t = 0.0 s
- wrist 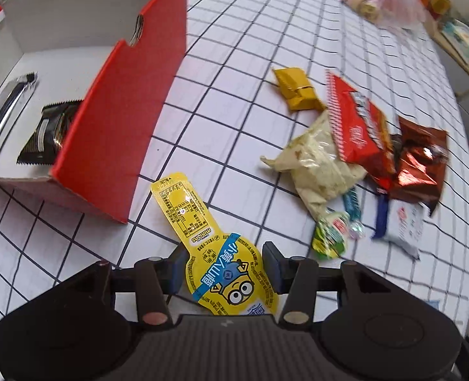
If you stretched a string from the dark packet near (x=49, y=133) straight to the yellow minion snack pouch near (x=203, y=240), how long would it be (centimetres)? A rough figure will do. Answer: It comes to 16 cm.
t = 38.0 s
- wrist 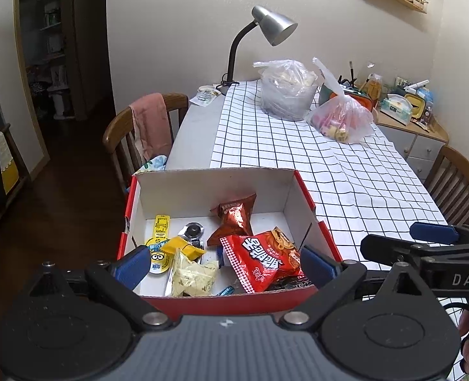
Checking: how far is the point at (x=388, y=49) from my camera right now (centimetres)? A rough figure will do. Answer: Approximately 94 cm.
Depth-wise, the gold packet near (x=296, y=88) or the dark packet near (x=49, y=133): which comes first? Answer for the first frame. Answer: Going with the dark packet.
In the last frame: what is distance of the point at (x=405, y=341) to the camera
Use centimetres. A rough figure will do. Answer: 4 cm or so.
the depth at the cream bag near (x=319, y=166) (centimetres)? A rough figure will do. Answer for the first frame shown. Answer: It's 17 cm away.
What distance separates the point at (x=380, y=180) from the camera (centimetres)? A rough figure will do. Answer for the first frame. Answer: 21 cm, roughly.
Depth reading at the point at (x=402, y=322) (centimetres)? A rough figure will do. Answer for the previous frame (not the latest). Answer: Close to 5 cm.
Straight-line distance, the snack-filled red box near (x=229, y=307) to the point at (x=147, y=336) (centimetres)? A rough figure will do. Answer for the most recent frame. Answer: Just about 24 cm.
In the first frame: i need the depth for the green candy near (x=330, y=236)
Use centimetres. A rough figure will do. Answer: The green candy near (x=330, y=236) sits about 19 cm away.
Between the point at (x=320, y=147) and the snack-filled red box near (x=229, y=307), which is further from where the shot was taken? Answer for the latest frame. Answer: The more distant is the point at (x=320, y=147).
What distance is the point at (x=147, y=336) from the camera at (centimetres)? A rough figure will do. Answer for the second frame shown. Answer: Somewhere near 5 cm.
